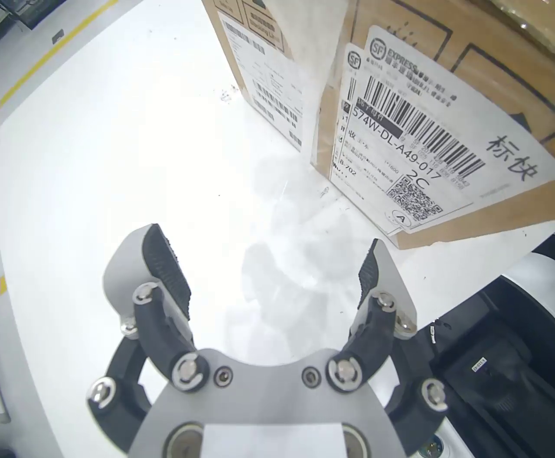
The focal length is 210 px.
How far is the spot at (188, 166) from the spot at (395, 296)? I need it in meters. Round it. 0.24 metres
How far is the spot at (384, 172) from the spot at (302, 271)? I need it in meters. Round it. 0.11 metres
How far is the spot at (367, 442) from the spot at (311, 350)? I need it in meters. Round it. 0.15 metres
Which has more distance from the camera: the spot at (188, 166) or the spot at (437, 390)? the spot at (188, 166)
